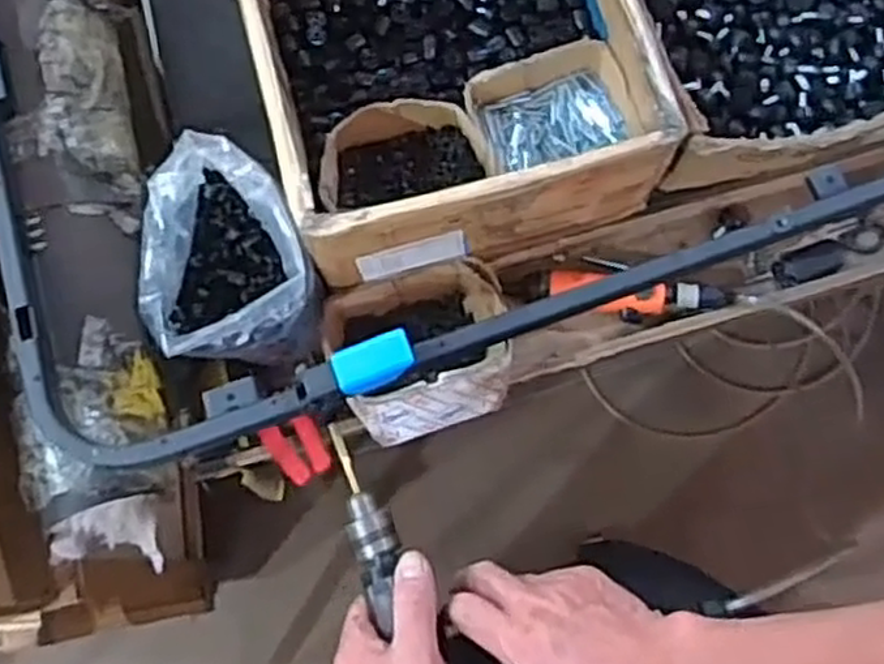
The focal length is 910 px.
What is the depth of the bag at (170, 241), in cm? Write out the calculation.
Endpoints: (225, 138), (225, 360)
Physical span ≈ 20.3 cm
Span in pixels = 360 − 138 = 222 px
Distance from the camera = focal length × physical span / span in pixels = 910 × 20.3 / 222 = 83.2 cm
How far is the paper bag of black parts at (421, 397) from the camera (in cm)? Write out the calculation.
Endpoints: (322, 349), (499, 287)
Physical span ≈ 18.2 cm
Span in pixels = √((499 − 322)² + (349 − 287)²) = 188 px
Distance from the camera = focal length × physical span / span in pixels = 910 × 18.2 / 188 = 88.1 cm
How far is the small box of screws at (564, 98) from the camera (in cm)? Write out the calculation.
Endpoints: (474, 125), (623, 76)
Physical span ≈ 16.0 cm
Span in pixels = √((623 − 474)² + (125 − 76)²) = 157 px
Distance from the camera = focal length × physical span / span in pixels = 910 × 16.0 / 157 = 92.7 cm
